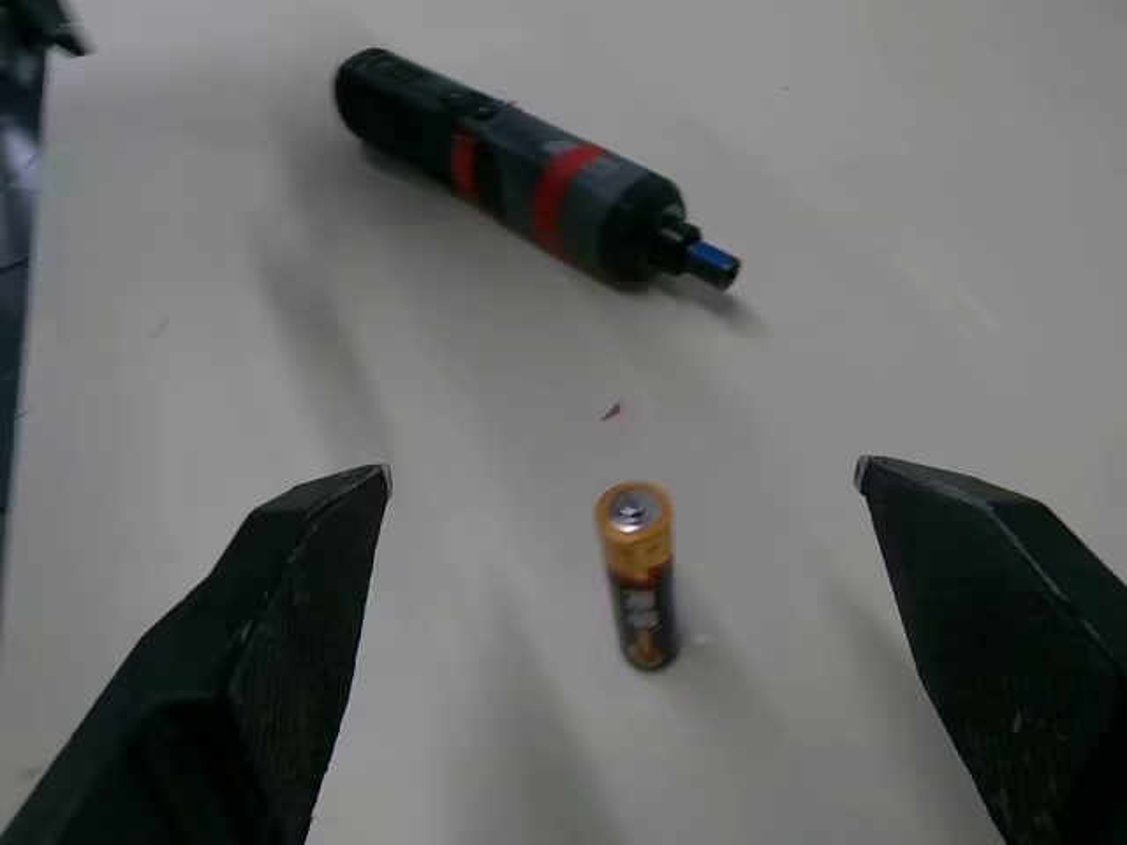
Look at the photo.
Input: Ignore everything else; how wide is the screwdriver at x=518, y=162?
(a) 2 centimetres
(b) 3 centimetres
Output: (b)
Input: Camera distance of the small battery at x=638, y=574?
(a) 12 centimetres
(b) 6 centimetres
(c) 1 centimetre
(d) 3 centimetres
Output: (a)
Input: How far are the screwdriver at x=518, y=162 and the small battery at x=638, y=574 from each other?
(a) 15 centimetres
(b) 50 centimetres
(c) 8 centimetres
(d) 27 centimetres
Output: (a)
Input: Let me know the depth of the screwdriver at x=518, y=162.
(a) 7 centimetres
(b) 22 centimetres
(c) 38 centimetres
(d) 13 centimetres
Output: (b)
